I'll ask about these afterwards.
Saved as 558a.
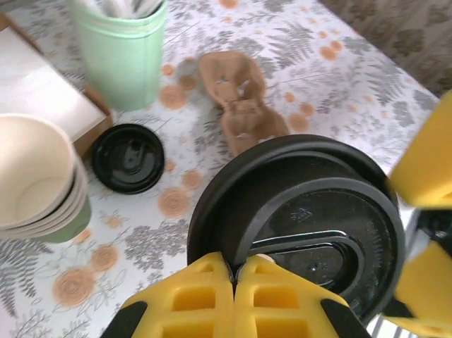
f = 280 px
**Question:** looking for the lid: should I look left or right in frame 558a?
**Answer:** Left.

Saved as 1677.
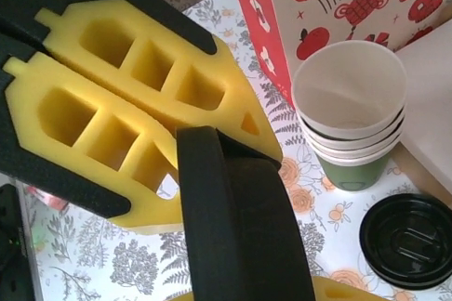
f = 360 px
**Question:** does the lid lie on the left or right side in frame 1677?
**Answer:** Right.

